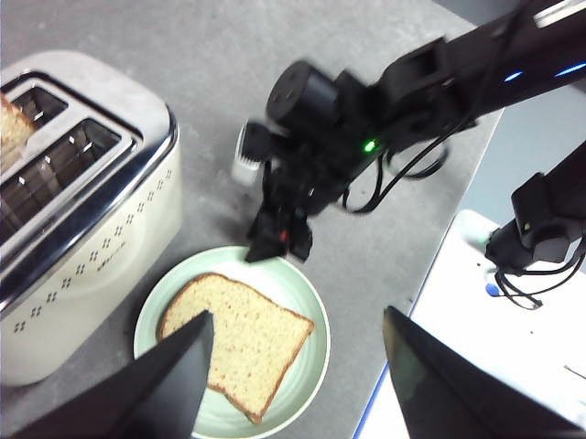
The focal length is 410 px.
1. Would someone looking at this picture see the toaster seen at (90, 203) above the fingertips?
Yes.
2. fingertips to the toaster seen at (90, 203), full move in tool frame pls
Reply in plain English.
In gripper coordinates, the offset from the fingertips to the toaster seen at (90, 203) is 153 mm to the left, 24 mm down and 184 mm forward.
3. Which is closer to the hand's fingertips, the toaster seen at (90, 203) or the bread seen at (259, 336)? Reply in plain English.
From the fingertips, the nearer of the toaster seen at (90, 203) and the bread seen at (259, 336) is the toaster.
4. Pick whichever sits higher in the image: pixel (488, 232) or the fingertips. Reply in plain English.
In the image, pixel (488, 232) appears higher than the fingertips.
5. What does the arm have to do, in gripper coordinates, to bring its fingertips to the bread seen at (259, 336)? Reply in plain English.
The hand-frame displacement from the fingertips to the bread seen at (259, 336) is 45 mm to the left, 206 mm down and 275 mm forward.
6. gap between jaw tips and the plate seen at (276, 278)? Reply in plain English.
The separation between the fingertips and the plate seen at (276, 278) measures 376 mm.
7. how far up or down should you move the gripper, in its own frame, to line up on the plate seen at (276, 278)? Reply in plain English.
The up/down offset of the plate seen at (276, 278) from the tool axis, in the gripper's frame, is 168 mm down.
